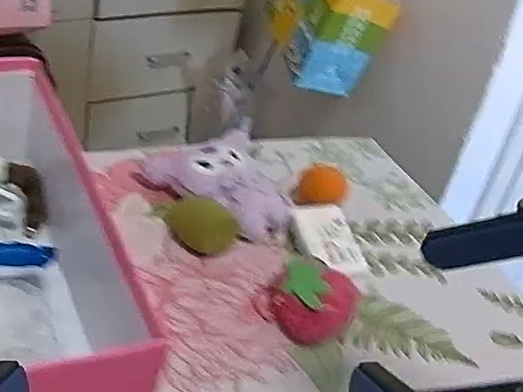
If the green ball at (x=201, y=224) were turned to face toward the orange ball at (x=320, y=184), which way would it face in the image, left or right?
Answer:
right
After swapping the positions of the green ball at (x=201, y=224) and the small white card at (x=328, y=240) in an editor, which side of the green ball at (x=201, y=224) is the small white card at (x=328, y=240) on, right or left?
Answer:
left
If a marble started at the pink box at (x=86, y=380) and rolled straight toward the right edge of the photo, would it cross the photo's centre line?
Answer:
yes
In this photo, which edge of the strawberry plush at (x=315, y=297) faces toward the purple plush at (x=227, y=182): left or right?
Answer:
left
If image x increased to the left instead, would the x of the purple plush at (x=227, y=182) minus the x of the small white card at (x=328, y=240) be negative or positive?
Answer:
positive
